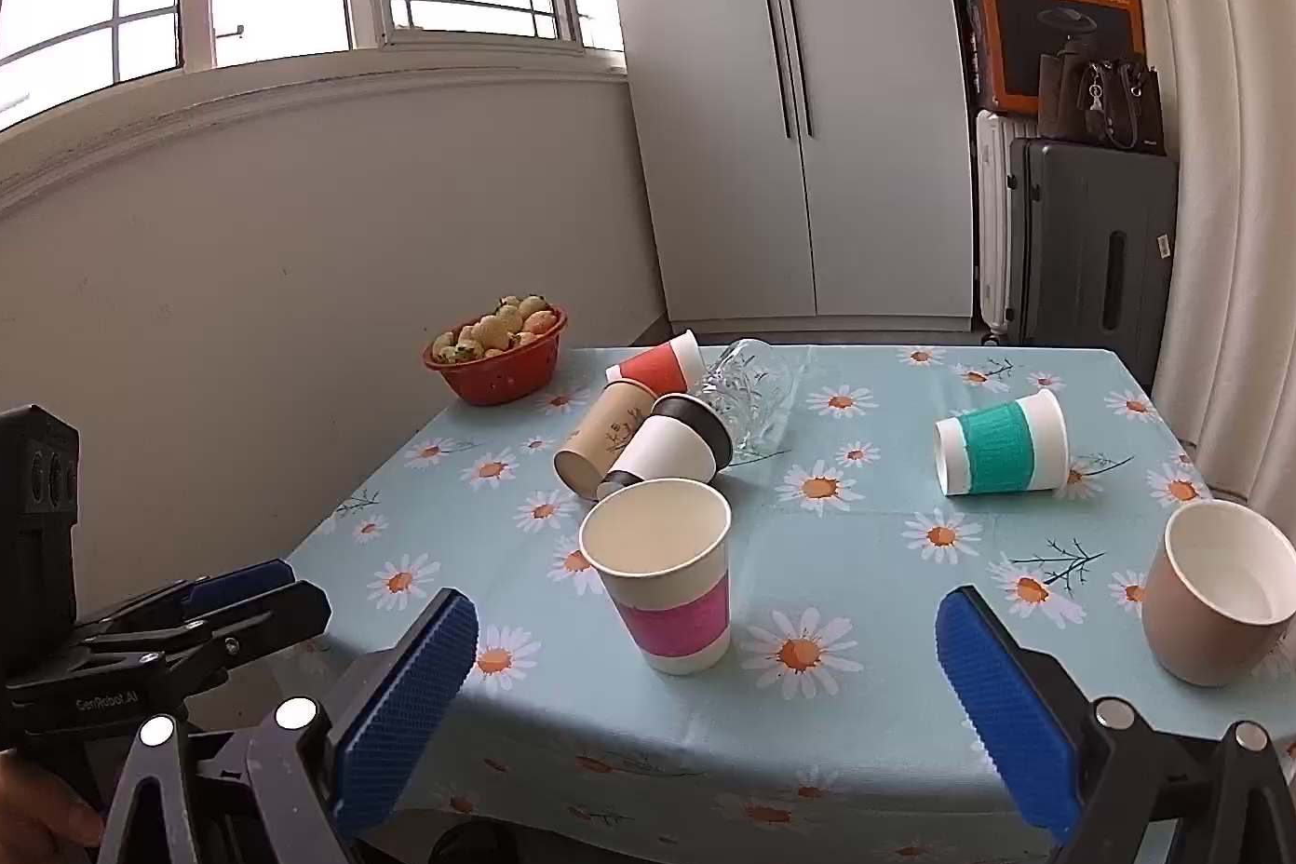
**Estimate the actual length of the pink-sleeved paper cup at 654,540. In m, please. Roughly is fine.**
Around 0.10 metres

**Now find how far the tan cup at 624,405 is from the pink-sleeved paper cup at 654,540. In m, please. Roughly is fine.**
Around 0.19 metres

**In the real world, how wide is the pink-sleeved paper cup at 654,540, in m? Roughly is fine.**
Around 0.06 metres

